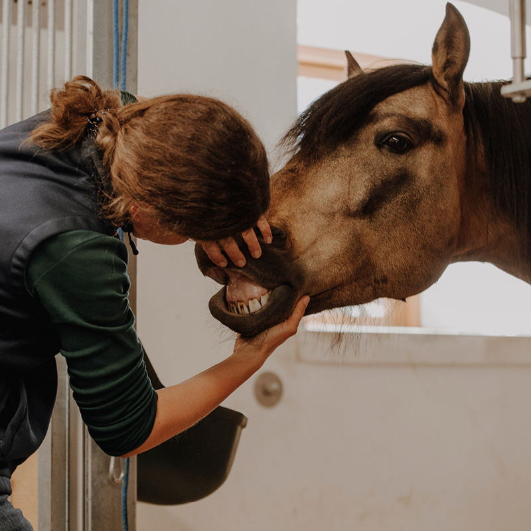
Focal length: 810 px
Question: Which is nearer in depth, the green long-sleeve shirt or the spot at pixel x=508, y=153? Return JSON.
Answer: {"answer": "green long-sleeve shirt"}

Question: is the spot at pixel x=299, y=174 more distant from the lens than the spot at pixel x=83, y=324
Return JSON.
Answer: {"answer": true}

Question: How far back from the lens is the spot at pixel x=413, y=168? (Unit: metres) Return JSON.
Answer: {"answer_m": 1.3}

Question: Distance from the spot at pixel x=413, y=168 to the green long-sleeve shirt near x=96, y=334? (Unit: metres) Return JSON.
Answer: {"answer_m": 0.6}

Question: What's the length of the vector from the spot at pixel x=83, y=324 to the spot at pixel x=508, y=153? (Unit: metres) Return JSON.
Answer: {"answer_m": 0.7}

